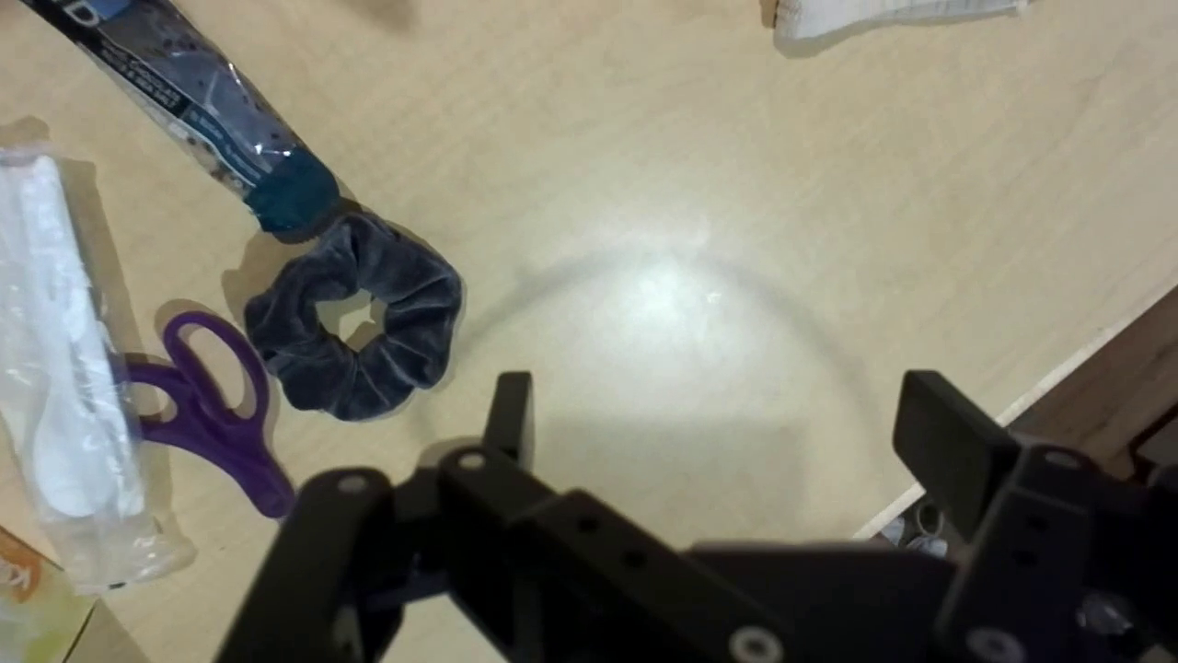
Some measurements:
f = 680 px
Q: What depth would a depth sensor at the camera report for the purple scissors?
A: The picture puts the purple scissors at a depth of 33.7cm.
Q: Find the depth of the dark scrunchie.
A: The z-distance from the camera to the dark scrunchie is 34.1cm.
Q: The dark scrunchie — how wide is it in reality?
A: Width-wise, the dark scrunchie comes in at 10.0cm.
